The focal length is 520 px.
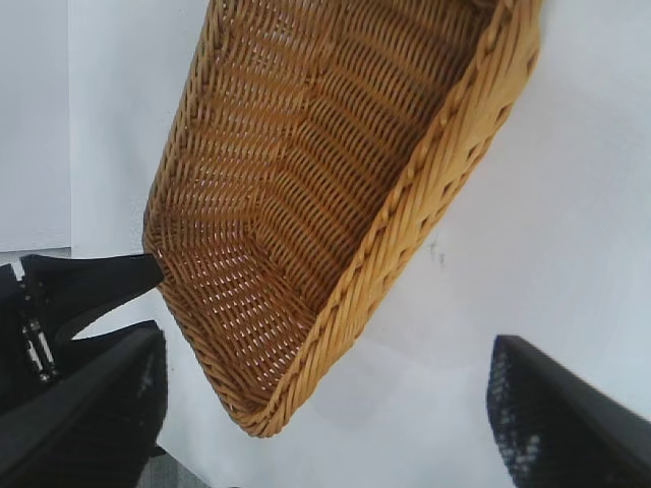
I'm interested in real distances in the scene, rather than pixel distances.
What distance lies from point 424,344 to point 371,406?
0.061 metres

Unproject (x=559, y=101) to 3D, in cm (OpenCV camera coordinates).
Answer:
(11.1, -6.3, 25.2)

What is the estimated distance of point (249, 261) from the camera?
1.253 feet

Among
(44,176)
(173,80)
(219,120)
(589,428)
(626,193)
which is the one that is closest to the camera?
(589,428)

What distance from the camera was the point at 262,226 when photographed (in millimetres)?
391

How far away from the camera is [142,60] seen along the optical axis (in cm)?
52.6

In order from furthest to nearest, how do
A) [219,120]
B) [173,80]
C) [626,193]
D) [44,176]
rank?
[44,176] > [173,80] > [219,120] > [626,193]

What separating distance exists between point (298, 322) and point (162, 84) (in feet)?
0.934

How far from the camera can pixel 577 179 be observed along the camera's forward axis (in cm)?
24.6

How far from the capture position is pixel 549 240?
25.6 cm

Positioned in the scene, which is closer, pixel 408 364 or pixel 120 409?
pixel 120 409

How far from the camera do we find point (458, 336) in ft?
0.952

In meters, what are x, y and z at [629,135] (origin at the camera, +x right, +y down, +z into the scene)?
(0.132, -0.043, 0.232)

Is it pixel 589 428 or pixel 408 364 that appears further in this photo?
pixel 408 364

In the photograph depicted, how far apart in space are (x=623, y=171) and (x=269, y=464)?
328 mm

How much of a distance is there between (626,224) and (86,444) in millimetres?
230

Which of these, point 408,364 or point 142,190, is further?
point 142,190

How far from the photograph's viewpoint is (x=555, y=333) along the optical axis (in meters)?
0.255

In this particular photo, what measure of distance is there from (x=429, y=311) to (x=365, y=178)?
0.301ft

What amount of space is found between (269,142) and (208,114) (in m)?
0.049

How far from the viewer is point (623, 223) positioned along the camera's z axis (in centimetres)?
23.4

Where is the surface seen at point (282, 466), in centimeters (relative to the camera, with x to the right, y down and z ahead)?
(-3.6, 17.9, 40.2)

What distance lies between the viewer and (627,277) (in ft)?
0.766
